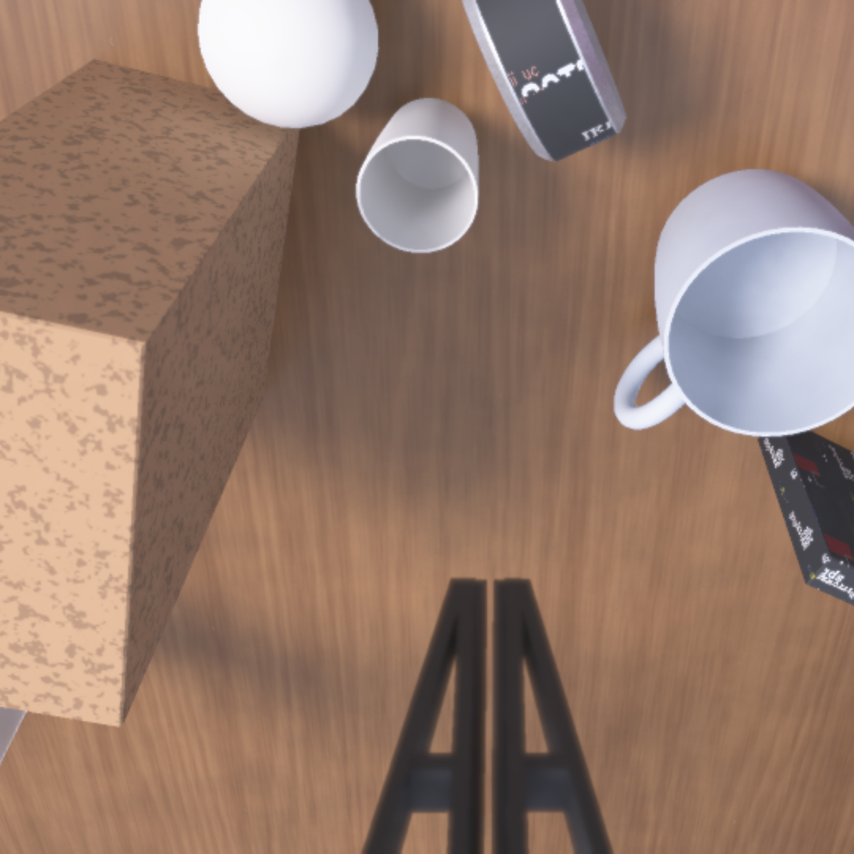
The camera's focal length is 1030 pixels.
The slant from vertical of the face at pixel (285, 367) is 90°.
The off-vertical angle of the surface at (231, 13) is 54°.
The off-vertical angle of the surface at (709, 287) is 90°.
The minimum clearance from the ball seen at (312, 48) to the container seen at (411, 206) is 1.5 centimetres.
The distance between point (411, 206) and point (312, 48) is 8.8 centimetres.
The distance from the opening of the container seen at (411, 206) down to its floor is 6.2 centimetres.
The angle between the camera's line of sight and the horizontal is 57°.
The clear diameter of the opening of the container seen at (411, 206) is 4.4 centimetres.
